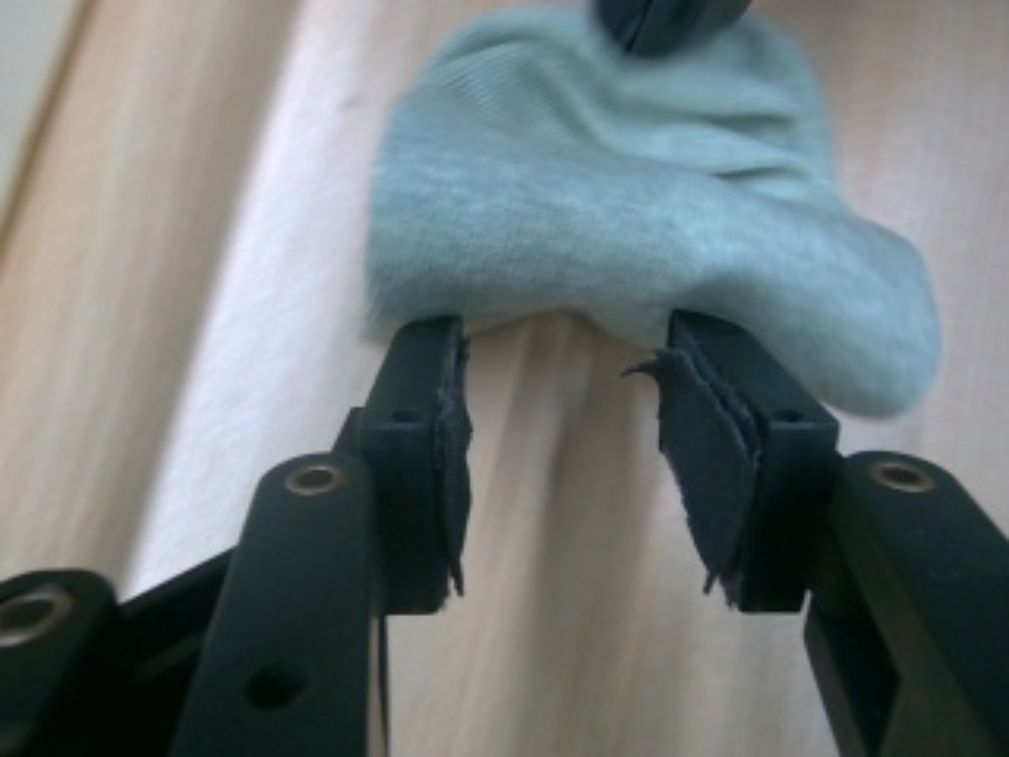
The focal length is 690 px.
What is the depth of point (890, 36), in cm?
13.6
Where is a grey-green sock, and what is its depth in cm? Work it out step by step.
Pixel: (638, 206)
Edge pixels: (379, 146), (883, 229)
Apparent size = √((883 − 379)² + (229 − 146)²) = 511 px
Physical size ≈ 7.1 cm
Distance = focal length × physical size / apparent size = 690 × 7.1 / 511 = 9.6 cm
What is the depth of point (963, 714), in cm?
4.8
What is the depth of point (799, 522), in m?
0.08
